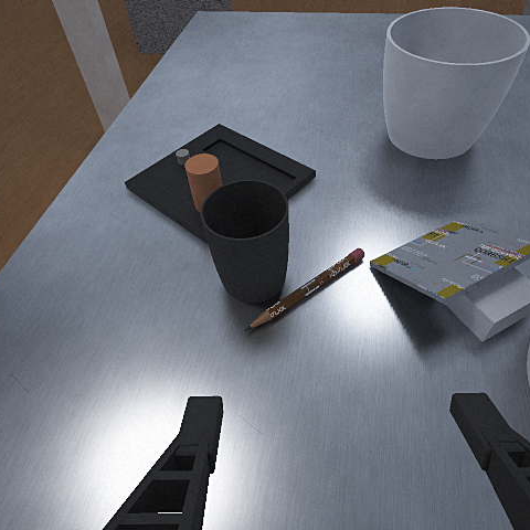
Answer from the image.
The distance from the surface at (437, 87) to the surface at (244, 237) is 20.9 cm.
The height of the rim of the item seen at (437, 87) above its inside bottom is 9.7 cm.
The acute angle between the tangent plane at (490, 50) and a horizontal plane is 85 degrees.
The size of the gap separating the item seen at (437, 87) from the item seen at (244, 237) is 17.4 cm.
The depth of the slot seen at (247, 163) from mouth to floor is 0.4 cm.
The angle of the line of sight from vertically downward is 40 degrees.
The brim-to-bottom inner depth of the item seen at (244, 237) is 6.9 cm.
